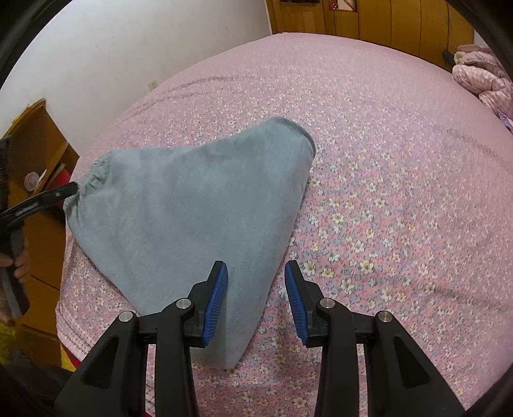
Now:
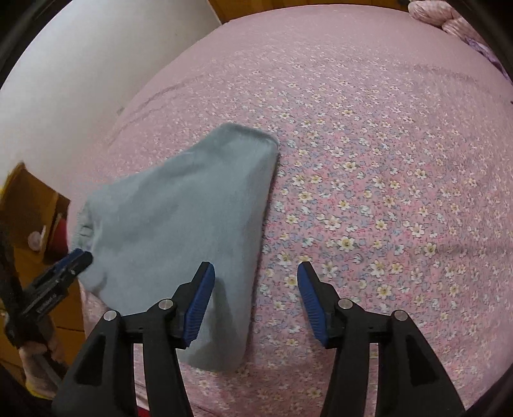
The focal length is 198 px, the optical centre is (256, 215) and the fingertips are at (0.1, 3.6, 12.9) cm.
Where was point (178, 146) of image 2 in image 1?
[221, 135]
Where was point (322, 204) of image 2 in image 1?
[351, 228]
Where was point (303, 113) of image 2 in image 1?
[347, 144]
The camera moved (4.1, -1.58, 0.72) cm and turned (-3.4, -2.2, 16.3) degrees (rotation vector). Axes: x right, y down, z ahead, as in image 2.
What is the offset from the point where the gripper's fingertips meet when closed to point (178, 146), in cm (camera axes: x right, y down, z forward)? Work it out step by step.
In image 1: (221, 135)
Lens distortion: too large to triangulate
Depth ≈ 28.5 cm
Right of the camera ≈ -12.4 cm
Down from the camera ≈ -11.1 cm
From the fingertips = (right, down, depth) − fingertips = (-12.4, -11.1, 28.5) − (0.1, 3.6, 12.9) = (-12.5, -14.7, 15.6) cm
Between the fingers? no
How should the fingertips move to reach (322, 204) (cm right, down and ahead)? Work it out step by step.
In image 1: (351, 228)
Lens distortion: too large to triangulate
Depth ≈ 16.5 cm
Right of the camera ≈ 5.8 cm
Down from the camera ≈ -0.9 cm
From the fingertips = (right, down, depth) − fingertips = (5.8, -0.9, 16.5) − (0.1, 3.6, 12.9) = (5.7, -4.5, 3.6) cm
Between the fingers? no
